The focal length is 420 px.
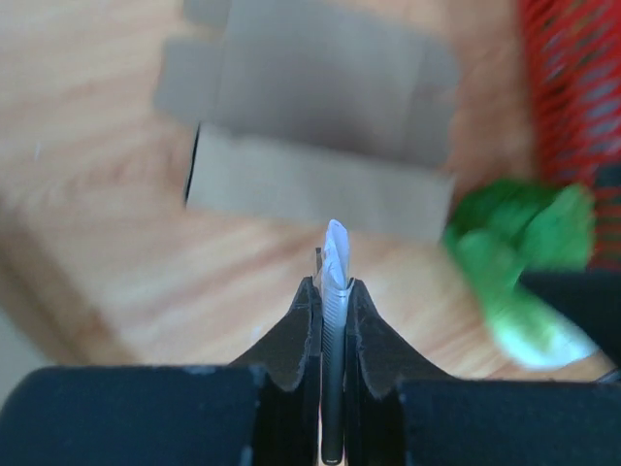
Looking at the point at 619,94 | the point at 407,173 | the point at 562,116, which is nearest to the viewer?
the point at 407,173

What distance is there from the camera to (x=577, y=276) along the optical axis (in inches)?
5.82

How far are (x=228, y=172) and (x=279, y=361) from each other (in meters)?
0.201

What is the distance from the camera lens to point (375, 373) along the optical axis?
7.1cm

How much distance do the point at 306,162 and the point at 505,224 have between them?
167mm

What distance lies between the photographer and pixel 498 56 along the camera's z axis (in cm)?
40.8

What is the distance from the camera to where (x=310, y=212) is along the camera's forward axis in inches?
10.88

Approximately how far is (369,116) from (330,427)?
1.065ft

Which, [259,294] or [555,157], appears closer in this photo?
[259,294]

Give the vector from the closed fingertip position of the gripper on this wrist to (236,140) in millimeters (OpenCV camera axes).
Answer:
(-54, -76, 116)

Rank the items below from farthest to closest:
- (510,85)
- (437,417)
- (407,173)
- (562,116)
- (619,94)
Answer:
(510,85), (562,116), (619,94), (407,173), (437,417)

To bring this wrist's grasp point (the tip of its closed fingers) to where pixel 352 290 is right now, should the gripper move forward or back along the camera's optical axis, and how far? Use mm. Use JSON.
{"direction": "back", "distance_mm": 20}

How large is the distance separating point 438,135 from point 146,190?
0.870 feet

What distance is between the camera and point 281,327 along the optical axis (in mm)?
99

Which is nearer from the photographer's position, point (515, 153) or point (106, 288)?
point (106, 288)

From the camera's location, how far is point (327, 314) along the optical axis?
109 mm

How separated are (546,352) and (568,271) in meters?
0.239

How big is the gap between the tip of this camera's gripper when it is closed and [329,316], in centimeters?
4.1

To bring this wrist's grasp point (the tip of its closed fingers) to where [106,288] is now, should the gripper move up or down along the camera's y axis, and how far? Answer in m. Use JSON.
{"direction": "down", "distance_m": 0.025}

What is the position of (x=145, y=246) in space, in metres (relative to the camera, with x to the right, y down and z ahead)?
(-0.132, 0.011, 0.344)

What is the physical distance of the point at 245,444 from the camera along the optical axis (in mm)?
31

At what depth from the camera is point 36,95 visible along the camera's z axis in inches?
12.89

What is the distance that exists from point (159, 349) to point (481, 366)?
302 mm

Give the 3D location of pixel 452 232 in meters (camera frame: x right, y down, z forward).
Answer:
(0.118, 0.000, 0.342)

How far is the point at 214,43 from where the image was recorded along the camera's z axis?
1.158ft

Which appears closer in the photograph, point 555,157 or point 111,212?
point 111,212

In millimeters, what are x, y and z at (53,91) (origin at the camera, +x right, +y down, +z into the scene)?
(-194, -107, 330)
